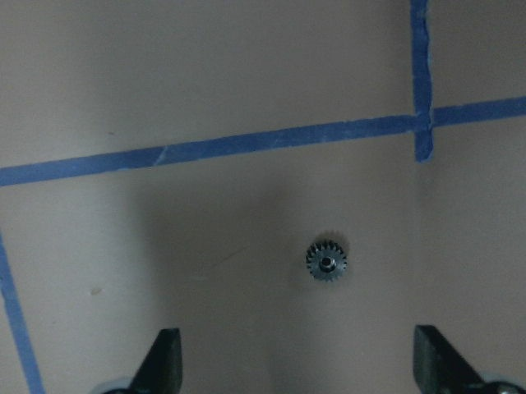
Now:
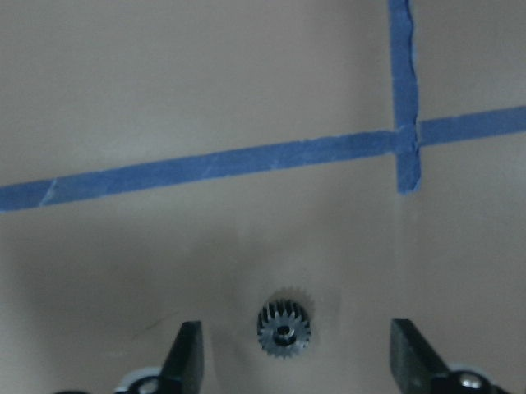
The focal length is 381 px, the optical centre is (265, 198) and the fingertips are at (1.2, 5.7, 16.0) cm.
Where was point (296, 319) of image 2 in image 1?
[336, 252]
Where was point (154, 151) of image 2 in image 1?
[237, 127]
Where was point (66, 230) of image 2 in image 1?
[172, 184]
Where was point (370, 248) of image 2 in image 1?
[393, 203]
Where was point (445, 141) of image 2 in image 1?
[451, 123]
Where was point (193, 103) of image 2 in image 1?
[267, 93]
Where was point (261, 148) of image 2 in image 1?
[315, 127]
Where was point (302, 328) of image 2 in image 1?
[340, 259]
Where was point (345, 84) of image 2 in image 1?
[378, 81]
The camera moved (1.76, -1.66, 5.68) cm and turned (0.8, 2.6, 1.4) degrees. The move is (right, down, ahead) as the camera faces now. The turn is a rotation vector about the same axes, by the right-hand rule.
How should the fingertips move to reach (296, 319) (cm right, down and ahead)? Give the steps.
In image 1: (336, 252)
Lens distortion: small
With the camera's turn undone = (336, 252) rotated by (-0.8, -2.6, -1.4) degrees = (320, 255)
Parallax in y = 255 - 319 = -64 px
Pixels from centre = 255 - 198 = 57 px
Depth = (focal length * move down - pixels from centre * move ahead) / parallax = (381 * (-1.66) - 57 * 5.68) / (-64) = (-632.46 - 323.76) / (-64) = -956.22 / (-64) = 14.9 cm
Right of the camera = (x - centre x) * depth / focal length = (296 - 265) * 14.9 / 381 = 1.2 cm
Down from the camera = (y - centre y) * depth / focal length = (319 - 198) * 14.9 / 381 = 4.7 cm
Offset = (right, down, depth) - fingertips = (1.2, 4.7, 14.9) - (1.2, 5.7, 16.0) = (0.0, -1.0, -1.1) cm
Between the fingers? maybe
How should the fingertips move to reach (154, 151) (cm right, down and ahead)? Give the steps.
In image 1: (237, 127)
Lens distortion: small
With the camera's turn undone = (237, 127) rotated by (-0.8, -2.6, -1.4) degrees = (218, 133)
Parallax in x = 218 - 154 = 64 px
Pixels from centre = 218 - 265 = -47 px
Depth = (focal length * move right - pixels from centre * move ahead) / parallax = (381 * 1.76 - (-47) * 5.68) / 64 = (670.56 - (-266.96)) / 64 = 937.52 / 64 = 14.6 cm
Right of the camera = (x - centre x) * depth / focal length = (154 - 265) * 14.6 / 381 = -4.3 cm
Down from the camera = (y - centre y) * depth / focal length = (151 - 198) * 14.6 / 381 = -1.8 cm
Offset = (right, down, depth) - fingertips = (-4.3, -1.8, 14.6) - (1.2, 5.7, 16.0) = (-5.5, -7.5, -1.4) cm
Between the fingers? no
